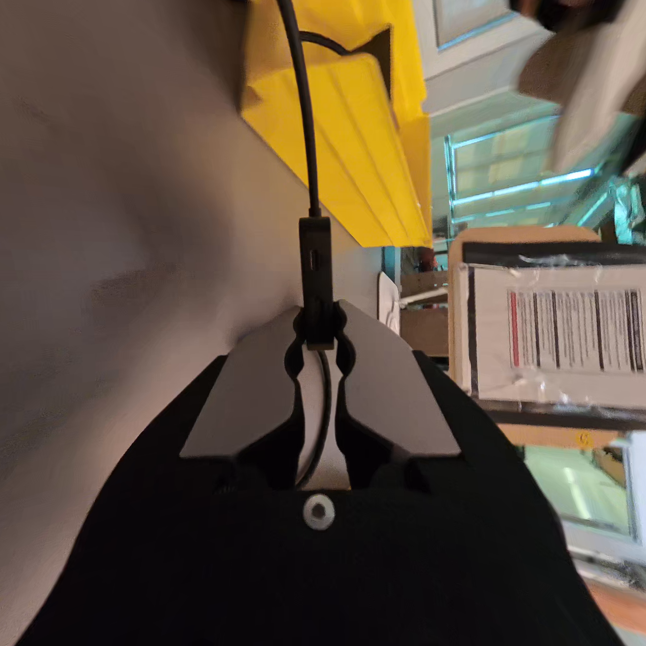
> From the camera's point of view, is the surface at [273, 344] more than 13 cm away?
No.
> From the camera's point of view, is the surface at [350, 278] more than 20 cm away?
Yes.
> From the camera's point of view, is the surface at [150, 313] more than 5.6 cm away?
Yes.
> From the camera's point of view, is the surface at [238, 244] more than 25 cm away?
No.
